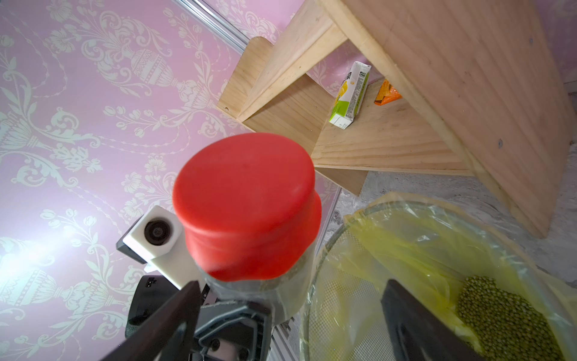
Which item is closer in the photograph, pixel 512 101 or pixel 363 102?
pixel 512 101

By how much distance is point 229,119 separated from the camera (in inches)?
25.09

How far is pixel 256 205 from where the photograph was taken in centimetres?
7.7

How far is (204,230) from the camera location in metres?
0.072

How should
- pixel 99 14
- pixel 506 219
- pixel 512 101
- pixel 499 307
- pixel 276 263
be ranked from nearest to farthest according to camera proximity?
pixel 276 263 < pixel 512 101 < pixel 499 307 < pixel 506 219 < pixel 99 14

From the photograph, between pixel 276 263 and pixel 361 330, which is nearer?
pixel 276 263

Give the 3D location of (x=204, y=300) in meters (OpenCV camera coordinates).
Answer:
(-0.066, 0.090, 0.158)

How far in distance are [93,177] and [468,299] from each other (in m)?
0.807

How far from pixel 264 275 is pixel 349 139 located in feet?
1.312

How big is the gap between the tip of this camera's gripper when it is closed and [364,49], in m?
0.155

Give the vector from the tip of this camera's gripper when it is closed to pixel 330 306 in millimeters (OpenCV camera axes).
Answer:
(58, 117, 187)

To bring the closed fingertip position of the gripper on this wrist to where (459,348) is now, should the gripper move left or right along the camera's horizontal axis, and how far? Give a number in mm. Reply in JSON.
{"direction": "right", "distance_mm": 46}

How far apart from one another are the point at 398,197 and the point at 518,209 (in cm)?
17.6

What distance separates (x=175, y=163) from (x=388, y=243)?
563mm

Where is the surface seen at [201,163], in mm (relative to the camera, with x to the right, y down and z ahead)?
(-41, -6, 94)

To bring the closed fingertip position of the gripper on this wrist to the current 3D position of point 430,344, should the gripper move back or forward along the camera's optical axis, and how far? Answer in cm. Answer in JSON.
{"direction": "back", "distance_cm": 3.5}

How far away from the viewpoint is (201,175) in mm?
90

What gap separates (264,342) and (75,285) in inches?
24.59

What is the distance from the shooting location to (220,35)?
2.000 ft

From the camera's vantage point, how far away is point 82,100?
48.5 centimetres

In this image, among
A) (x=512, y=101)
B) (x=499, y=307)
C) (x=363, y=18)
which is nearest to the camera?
(x=363, y=18)

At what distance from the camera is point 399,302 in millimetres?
78

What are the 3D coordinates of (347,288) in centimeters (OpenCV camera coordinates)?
(8.6, 15.2, 29.6)

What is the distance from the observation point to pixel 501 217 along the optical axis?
350mm

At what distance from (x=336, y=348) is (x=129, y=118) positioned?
2.132ft

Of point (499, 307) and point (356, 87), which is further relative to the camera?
point (356, 87)

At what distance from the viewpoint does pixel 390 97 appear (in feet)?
1.152
